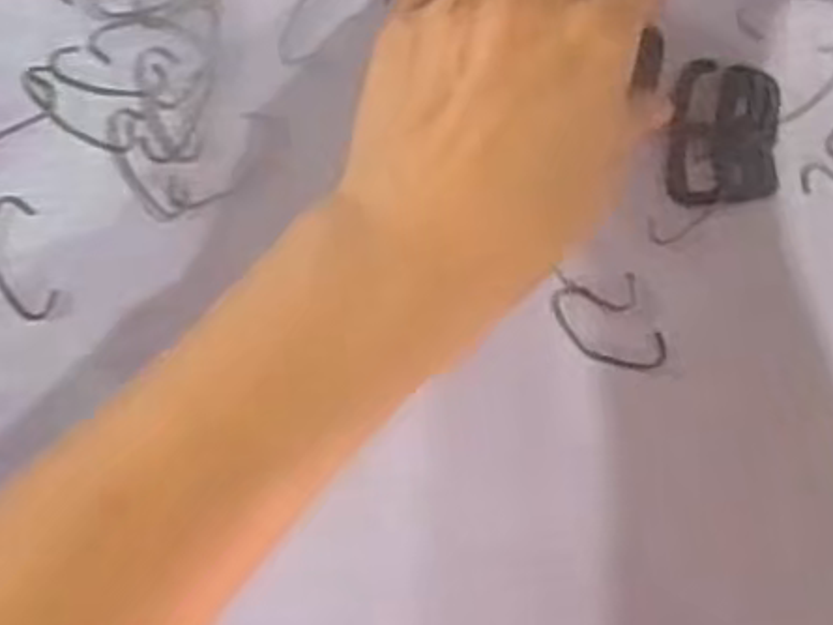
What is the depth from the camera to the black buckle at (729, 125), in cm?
37.0
